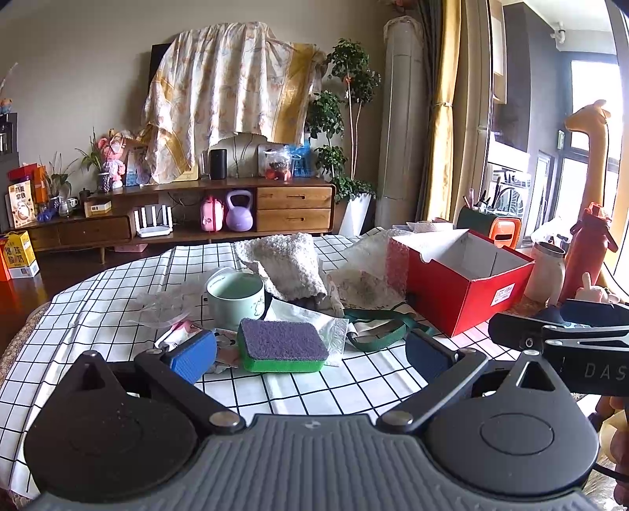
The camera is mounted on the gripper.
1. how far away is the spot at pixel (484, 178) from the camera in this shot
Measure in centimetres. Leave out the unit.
166
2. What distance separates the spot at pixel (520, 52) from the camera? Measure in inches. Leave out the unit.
63
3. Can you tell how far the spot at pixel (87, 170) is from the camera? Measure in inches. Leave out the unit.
62
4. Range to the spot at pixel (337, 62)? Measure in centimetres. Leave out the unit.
160
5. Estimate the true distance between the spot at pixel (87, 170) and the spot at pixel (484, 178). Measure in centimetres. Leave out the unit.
274
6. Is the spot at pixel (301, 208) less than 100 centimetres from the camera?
no
